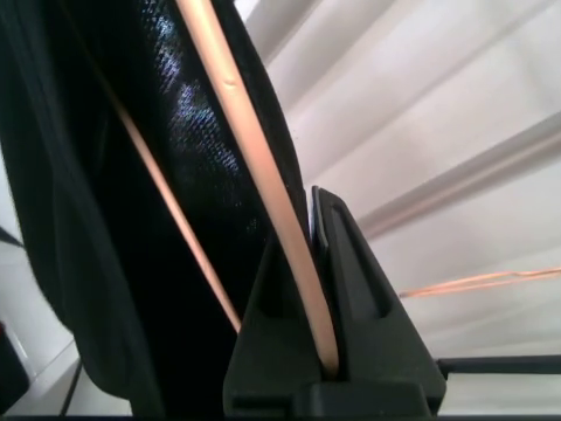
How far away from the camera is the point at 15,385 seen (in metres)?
0.69

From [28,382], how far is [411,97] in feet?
3.21

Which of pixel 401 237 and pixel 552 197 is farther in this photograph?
pixel 401 237

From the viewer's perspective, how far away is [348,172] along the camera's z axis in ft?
3.44

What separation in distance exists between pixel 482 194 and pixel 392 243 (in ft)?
0.92

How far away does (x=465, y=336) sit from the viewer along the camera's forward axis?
925mm

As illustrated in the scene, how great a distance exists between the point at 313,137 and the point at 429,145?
1.126 ft

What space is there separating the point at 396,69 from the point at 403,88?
4.4cm

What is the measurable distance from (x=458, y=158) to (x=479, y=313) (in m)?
0.37

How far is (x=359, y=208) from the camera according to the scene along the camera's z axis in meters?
1.06

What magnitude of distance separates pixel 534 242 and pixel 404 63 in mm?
456

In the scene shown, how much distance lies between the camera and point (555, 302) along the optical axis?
75.7 centimetres

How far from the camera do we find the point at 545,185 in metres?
0.71

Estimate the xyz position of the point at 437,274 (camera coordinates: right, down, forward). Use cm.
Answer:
(39.2, 15.9, 93.8)

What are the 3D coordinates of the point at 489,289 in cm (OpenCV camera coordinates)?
(47.4, 17.9, 85.1)

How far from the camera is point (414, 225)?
95.1 centimetres

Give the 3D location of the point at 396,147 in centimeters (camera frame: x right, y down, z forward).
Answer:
(28.2, -15.1, 91.3)

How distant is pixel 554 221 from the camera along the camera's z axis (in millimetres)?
717

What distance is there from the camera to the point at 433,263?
3.089 feet
